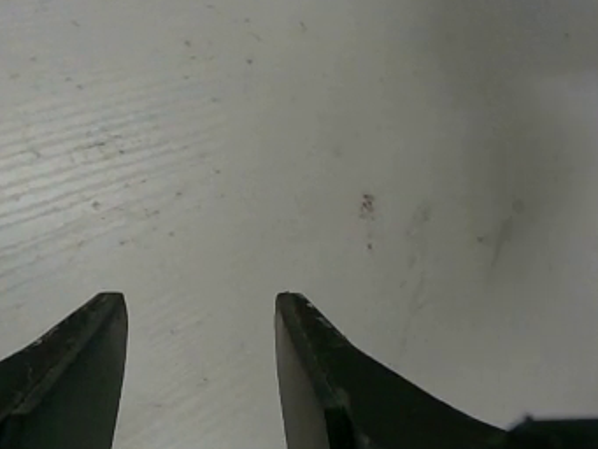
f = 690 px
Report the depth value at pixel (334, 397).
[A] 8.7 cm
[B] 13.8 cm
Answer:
A
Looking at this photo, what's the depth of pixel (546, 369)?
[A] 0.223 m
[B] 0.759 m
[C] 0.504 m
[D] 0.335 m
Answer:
D
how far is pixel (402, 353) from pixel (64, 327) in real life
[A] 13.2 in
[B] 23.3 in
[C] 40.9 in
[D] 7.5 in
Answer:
D
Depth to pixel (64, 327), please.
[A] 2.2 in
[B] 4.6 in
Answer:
B
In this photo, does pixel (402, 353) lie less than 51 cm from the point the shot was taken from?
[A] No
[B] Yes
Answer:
B
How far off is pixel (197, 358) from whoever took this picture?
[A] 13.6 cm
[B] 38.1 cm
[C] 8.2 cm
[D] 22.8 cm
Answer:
D
